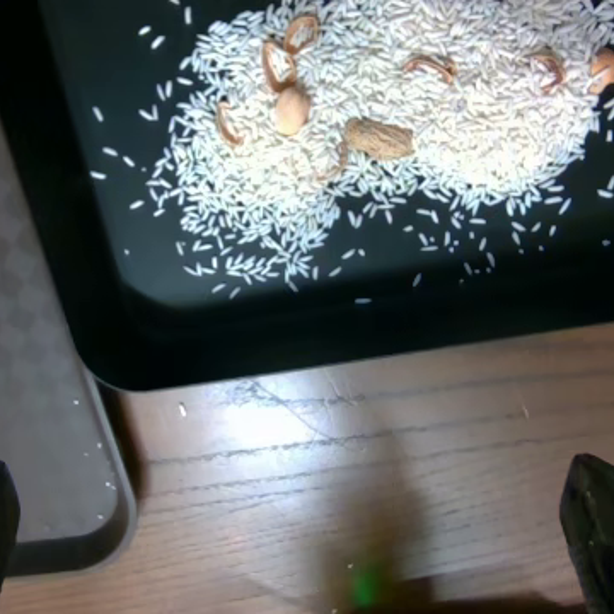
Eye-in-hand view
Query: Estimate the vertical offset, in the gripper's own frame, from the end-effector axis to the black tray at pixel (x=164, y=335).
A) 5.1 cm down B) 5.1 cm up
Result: A
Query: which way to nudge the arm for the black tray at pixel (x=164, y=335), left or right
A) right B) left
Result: B
